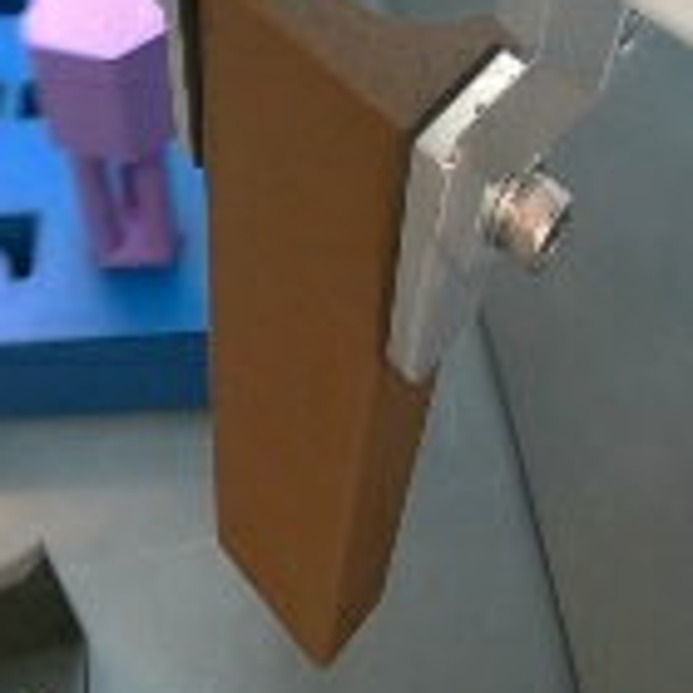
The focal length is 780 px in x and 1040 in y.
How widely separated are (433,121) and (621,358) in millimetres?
262

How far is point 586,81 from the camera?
0.104 meters

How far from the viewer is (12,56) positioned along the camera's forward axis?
0.409 metres

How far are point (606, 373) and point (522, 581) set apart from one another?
7.9 cm

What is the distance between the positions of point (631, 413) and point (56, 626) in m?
0.250

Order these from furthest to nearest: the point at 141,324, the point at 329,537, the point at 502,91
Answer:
the point at 141,324, the point at 329,537, the point at 502,91

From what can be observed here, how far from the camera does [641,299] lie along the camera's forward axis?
13.71 inches

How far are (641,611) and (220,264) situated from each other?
9.18 inches

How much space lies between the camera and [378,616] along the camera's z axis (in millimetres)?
343

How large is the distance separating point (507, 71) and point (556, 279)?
27.8cm

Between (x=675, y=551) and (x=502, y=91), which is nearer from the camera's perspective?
(x=502, y=91)

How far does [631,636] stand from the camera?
1.047 ft

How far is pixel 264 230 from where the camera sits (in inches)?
5.63

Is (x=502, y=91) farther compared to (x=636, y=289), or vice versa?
(x=636, y=289)

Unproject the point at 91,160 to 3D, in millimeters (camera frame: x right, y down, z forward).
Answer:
(-104, -57, 310)

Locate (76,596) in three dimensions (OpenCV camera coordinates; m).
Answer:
(-0.121, 0.084, 0.336)

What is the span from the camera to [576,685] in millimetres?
337

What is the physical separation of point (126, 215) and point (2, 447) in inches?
4.21

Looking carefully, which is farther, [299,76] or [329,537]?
[329,537]

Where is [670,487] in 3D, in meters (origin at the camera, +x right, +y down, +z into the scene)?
(0.130, 0.043, 0.321)

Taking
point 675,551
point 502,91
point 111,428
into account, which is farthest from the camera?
point 111,428

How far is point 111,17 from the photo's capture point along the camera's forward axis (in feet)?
0.900

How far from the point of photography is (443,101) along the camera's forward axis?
4.41 inches
